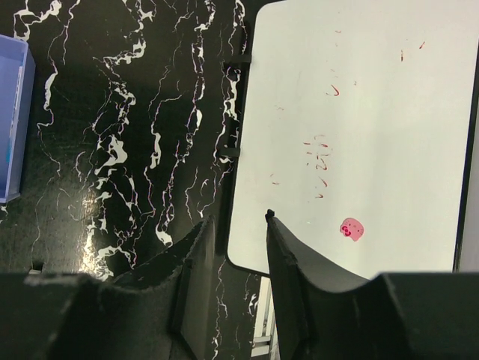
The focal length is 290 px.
**Question:** Horizontally in the image, is the light blue bin located at (10, 155) on the left or the right of the black-rimmed white board located at (360, 95)?
Options: left | right
**Answer:** left

**Question:** with the light blue bin located at (10, 155) as reference, is the black-rimmed white board located at (360, 95) up or down in the image
Options: up | down
**Answer:** up

